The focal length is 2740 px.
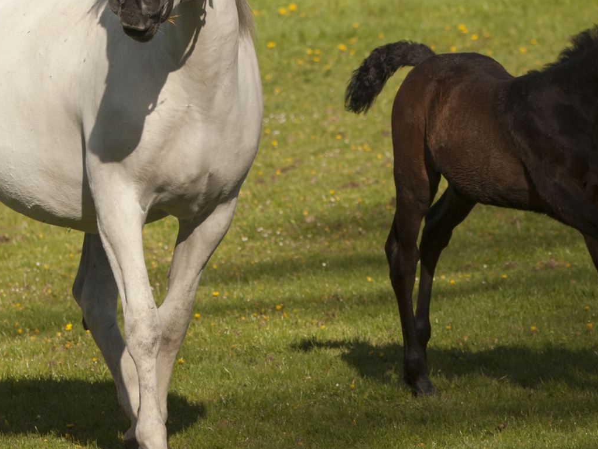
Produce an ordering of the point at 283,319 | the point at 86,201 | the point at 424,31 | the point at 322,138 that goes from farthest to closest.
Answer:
the point at 424,31 → the point at 322,138 → the point at 283,319 → the point at 86,201

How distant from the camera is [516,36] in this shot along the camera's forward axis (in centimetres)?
3346

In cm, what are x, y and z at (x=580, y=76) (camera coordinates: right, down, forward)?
(153, -81, 1501)

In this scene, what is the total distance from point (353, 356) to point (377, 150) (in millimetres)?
11013

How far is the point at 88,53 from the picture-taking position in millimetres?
12941

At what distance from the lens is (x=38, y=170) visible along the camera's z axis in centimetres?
1341

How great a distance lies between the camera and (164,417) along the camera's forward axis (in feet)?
43.0

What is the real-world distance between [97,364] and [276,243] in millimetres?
5551

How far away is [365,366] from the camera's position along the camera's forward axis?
16.6m

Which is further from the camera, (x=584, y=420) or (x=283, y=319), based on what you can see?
(x=283, y=319)

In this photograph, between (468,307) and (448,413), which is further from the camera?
(468,307)

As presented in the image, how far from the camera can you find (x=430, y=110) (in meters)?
15.9

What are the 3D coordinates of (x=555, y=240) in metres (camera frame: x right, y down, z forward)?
(2.04, 0.12, 21.94)

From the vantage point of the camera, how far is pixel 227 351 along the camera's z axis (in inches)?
682

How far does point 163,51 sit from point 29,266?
419 inches

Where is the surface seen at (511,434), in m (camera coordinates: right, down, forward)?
(1.05, 1.04, 13.68)

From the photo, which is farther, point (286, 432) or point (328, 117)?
point (328, 117)

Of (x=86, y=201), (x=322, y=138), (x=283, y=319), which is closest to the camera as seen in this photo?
(x=86, y=201)

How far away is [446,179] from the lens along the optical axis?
16.3 meters

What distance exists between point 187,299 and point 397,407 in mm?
2143

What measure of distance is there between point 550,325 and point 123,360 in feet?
14.3

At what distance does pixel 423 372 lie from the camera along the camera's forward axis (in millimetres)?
15558

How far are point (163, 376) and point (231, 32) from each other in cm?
189
